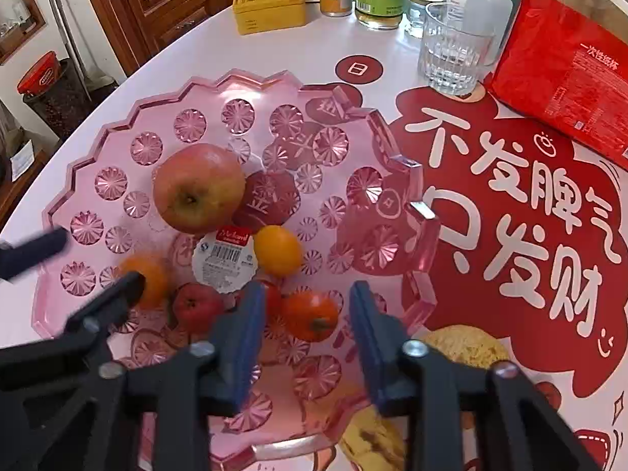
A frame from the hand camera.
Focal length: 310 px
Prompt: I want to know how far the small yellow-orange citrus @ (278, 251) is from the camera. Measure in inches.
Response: approximately 7.8 inches

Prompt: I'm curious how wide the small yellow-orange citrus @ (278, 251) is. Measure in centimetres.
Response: approximately 3.1 centimetres

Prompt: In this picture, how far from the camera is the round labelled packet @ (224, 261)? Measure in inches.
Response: approximately 8.8 inches

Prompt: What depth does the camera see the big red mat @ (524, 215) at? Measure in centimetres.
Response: approximately 23.0 centimetres

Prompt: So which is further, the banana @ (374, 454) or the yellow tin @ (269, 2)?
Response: the yellow tin

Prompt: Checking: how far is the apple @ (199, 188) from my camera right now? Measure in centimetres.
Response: approximately 19.5 centimetres

